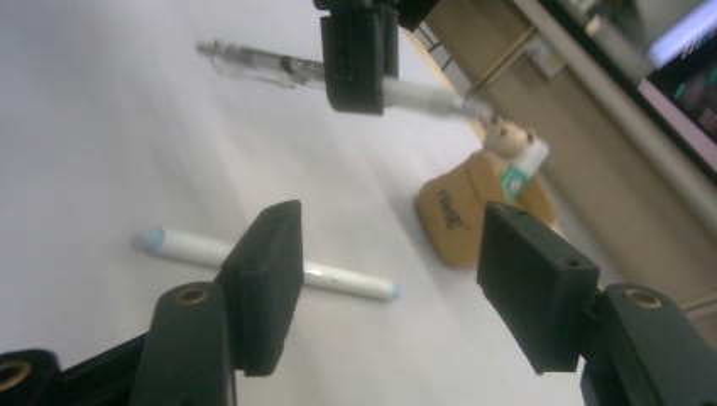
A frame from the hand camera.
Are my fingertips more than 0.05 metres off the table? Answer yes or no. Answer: yes
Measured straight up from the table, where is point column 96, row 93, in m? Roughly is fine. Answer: It's 0.00 metres up.
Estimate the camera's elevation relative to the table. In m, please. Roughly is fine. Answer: It's 0.17 metres up.
